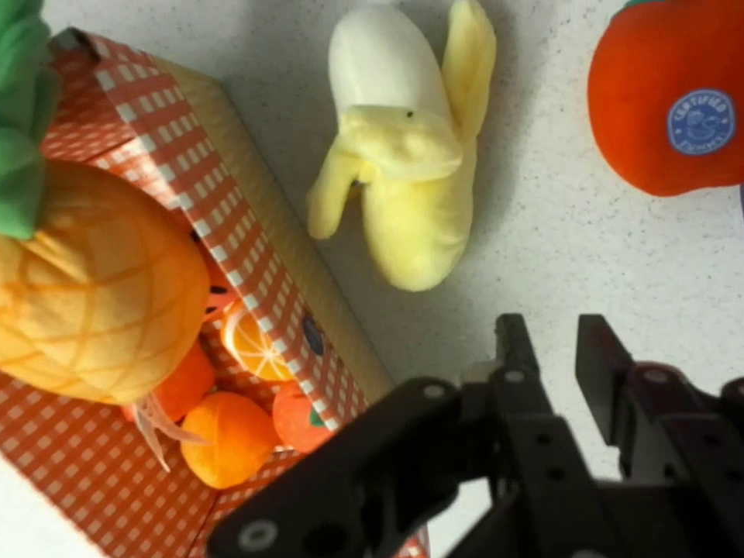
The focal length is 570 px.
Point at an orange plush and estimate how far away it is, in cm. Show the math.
Pixel: (229, 439)
Edge pixels: (193, 406), (258, 470)
Span in the image = √((258 - 193)² + (470 - 406)²) = 91 px
Actual span ≈ 5.4 cm
Distance from the camera = focal length × actual span / span in the image = 570 × 5.4 / 91 = 33.8 cm
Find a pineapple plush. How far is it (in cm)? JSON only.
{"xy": [78, 279], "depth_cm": 18.0}
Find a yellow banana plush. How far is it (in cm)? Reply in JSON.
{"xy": [418, 226], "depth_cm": 23.6}
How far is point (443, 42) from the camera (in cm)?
25.0
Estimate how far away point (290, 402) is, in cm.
30.3
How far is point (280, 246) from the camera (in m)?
0.26
